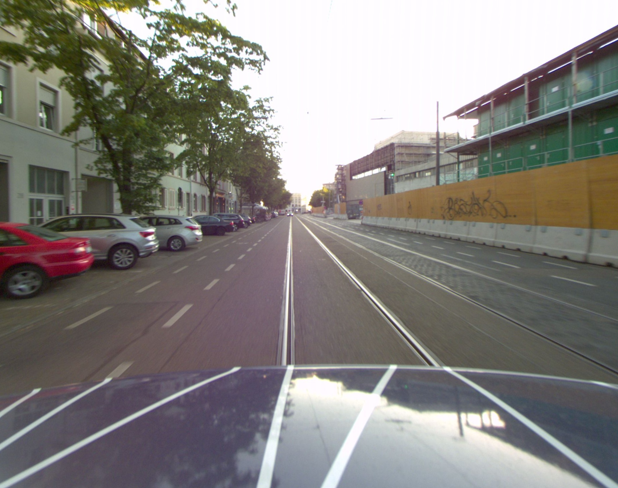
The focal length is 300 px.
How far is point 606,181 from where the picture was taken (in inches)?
340

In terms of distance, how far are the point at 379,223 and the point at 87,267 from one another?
26794 millimetres

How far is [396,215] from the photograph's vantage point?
84.0 ft

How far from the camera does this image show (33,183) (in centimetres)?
1335

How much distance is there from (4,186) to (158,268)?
7256 millimetres

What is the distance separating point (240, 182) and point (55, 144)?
2447 centimetres

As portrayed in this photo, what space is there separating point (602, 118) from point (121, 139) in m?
19.7

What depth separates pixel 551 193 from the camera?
1047 centimetres

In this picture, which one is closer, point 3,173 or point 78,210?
point 3,173

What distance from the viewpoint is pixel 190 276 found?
8.28m

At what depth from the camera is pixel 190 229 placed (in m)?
12.3

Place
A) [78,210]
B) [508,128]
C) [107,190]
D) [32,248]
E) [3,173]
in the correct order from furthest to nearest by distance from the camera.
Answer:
[508,128], [107,190], [78,210], [3,173], [32,248]

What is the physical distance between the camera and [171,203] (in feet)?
84.0

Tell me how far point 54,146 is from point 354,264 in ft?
45.8

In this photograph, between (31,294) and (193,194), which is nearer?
(31,294)

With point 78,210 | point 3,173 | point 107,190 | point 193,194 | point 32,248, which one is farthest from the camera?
point 193,194

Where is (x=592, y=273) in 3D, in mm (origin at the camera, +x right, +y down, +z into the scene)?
(7558, 741, 8751)

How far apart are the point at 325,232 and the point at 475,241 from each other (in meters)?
10.5

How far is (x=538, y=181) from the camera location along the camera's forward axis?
10880 mm

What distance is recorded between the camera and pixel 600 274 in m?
8.64

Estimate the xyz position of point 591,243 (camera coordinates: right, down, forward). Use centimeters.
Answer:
(804, -8, 926)

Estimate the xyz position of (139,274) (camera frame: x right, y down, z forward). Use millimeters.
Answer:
(-4875, 859, 8511)

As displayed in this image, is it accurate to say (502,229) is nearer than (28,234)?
No
